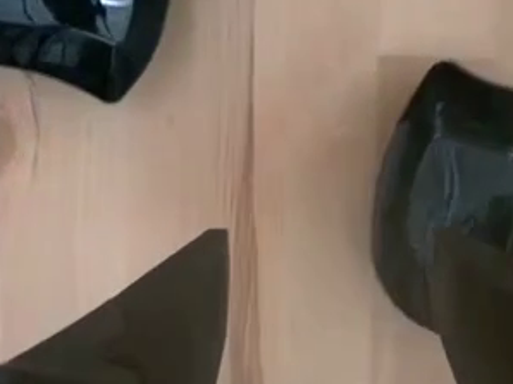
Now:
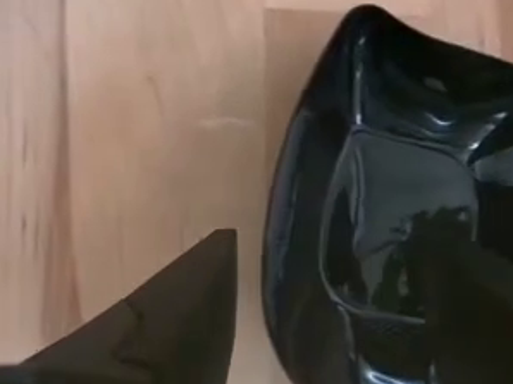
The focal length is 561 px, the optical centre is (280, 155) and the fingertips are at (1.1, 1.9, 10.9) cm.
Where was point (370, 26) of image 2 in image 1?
[448, 75]
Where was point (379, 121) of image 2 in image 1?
[453, 134]
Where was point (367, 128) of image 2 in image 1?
[442, 140]
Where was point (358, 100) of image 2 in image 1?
[438, 124]
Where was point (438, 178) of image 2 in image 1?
[496, 171]
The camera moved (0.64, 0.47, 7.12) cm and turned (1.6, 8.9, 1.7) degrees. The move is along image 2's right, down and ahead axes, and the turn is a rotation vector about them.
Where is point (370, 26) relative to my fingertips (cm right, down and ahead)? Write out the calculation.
Match in image 1: (448, 75)
Lens distortion: small
Without the rotation = (448, 75) rotated by (-1.6, -8.9, -1.7) degrees = (354, 90)
Shift in y = 90 - 26 = 64 px
Pixels from centre = 90 - 155 = -65 px
Depth = (focal length × move down - pixels from centre × move ahead) / shift = (561 × 0.47 - (-65) × 7.12) / 64 = (263.67 - (-462.8)) / 64 = 726.47 / 64 = 11.4 cm
Right of the camera = (x - centre x) × depth / focal length = (370 - 280) × 11.4 / 561 = 1.8 cm
Down from the camera = (y - centre y) × depth / focal length = (26 - 155) × 11.4 / 561 = -2.6 cm
Offset = (right, down, depth) - fingertips = (1.8, -2.6, 11.4) - (1.1, 1.9, 10.9) = (0.7, -4.5, 0.5) cm
Would closing now pinch that exact spot? no
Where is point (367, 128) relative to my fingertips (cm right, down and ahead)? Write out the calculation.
Match in image 1: (442, 140)
Lens distortion: small, but the shift is too small to rely on once the turn is undone
Estimated depth ≈ 11.0 cm
Right of the camera = (x - centre x) × depth / focal length = (367 - 280) × 11.0 / 561 = 1.7 cm
Down from the camera = (y - centre y) × depth / focal length = (128 - 155) × 11.0 / 561 = -0.5 cm
Offset = (right, down, depth) - fingertips = (1.7, -0.5, 11.0) - (1.1, 1.9, 10.9) = (0.6, -2.4, 0.1) cm
Would closing now pinch that exact spot? no
